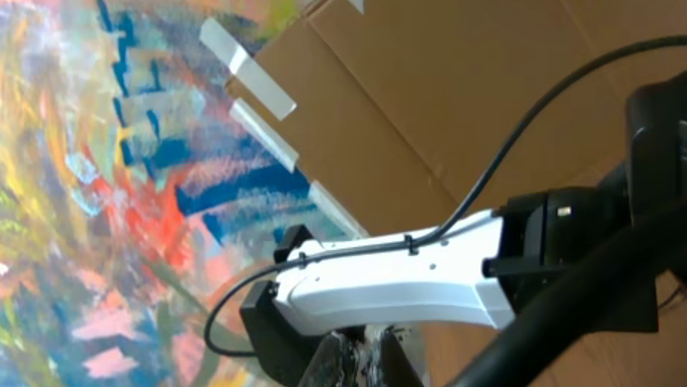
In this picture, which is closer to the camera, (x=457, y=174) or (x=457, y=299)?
(x=457, y=299)

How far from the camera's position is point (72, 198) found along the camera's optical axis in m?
1.091

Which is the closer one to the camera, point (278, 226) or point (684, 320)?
point (684, 320)

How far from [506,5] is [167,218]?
837 millimetres

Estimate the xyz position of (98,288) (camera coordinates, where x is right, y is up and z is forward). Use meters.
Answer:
(-0.605, -0.234, 1.199)

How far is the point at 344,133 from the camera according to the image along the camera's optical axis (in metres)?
0.998

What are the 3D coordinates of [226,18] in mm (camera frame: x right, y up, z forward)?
(-218, 329, 911)

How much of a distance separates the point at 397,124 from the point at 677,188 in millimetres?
783

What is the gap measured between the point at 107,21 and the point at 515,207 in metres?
0.898

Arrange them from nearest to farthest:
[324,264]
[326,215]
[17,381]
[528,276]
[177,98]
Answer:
[528,276]
[324,264]
[177,98]
[326,215]
[17,381]

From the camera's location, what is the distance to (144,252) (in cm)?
114.8

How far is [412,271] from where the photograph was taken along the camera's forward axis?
30.0 cm

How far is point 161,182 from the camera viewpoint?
106.5cm

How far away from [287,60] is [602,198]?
29.75 inches

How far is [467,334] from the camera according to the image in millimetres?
880

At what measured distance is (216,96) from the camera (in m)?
0.976

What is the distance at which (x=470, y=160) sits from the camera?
3.311ft
